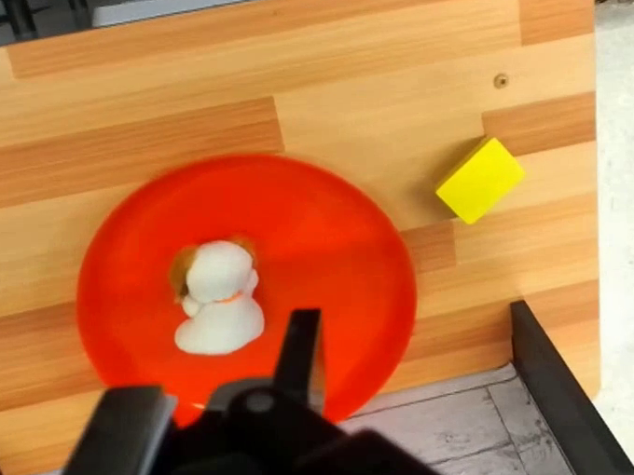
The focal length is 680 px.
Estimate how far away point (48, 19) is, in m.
0.548
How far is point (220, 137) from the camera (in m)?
0.358
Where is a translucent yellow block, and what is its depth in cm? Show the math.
Position in the image: (489, 171)
Edge pixels: (451, 208), (510, 154)
Apparent size = √((510 - 451)² + (208 - 154)²) = 80 px
Actual size ≈ 4.2 cm
Distance from the camera = focal length × actual size / apparent size = 680 × 4.2 / 80 = 35.7 cm
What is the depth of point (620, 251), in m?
1.011
